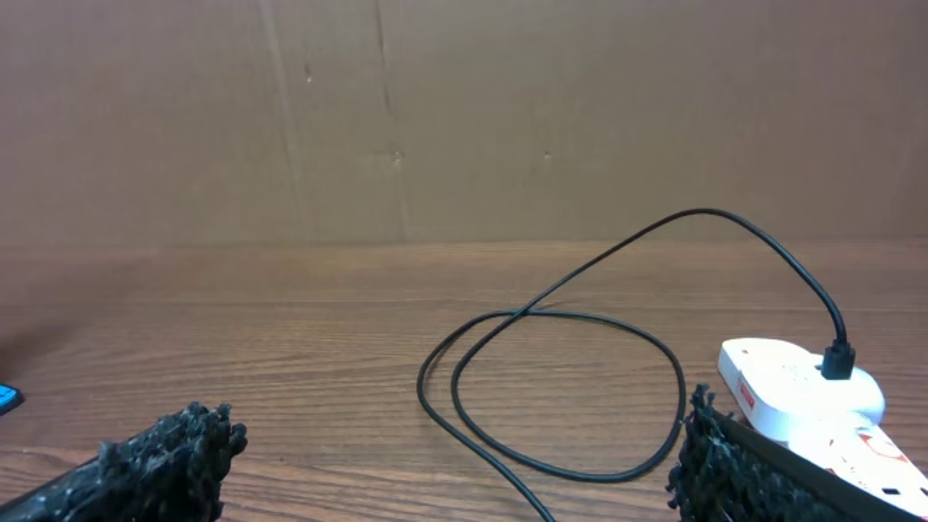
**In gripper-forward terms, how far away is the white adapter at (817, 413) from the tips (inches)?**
I'd say 5.3 in.

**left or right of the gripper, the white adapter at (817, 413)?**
The answer is right.

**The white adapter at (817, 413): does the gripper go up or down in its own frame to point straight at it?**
It's down.

